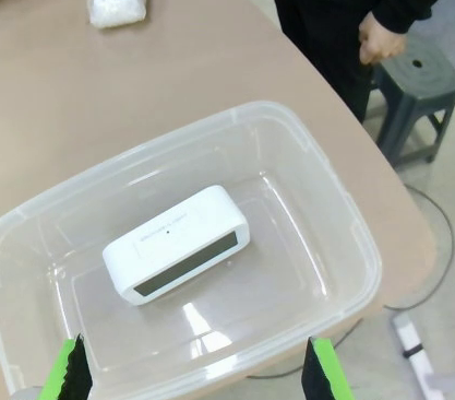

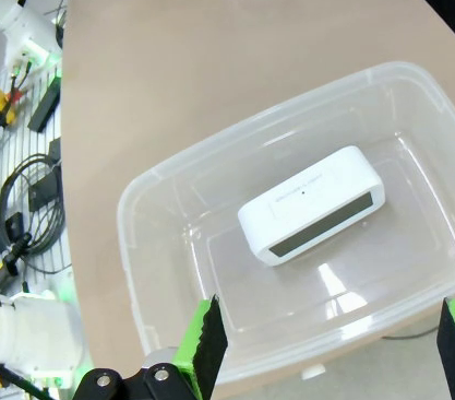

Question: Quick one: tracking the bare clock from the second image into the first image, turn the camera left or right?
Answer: left

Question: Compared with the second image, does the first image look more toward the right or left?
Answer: right

